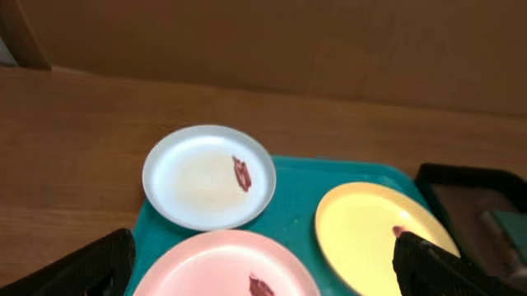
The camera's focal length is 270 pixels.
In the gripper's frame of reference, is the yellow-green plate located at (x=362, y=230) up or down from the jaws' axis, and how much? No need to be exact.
8 in down
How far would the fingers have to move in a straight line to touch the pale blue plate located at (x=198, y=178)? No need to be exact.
12 in
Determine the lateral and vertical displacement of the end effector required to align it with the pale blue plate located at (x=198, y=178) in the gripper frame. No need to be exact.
4 in left, then 5 in down
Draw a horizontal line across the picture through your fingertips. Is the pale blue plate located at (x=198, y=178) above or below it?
above
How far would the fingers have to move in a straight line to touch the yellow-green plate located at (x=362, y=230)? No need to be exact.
12 in
